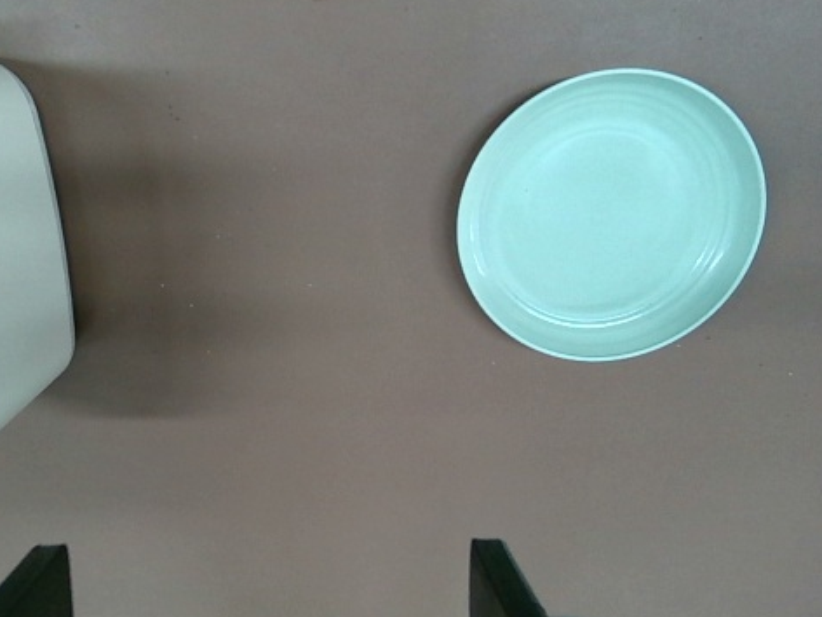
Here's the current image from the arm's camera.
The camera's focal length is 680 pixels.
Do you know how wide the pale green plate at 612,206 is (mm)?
197 mm.
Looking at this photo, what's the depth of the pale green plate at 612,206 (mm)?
460 mm.
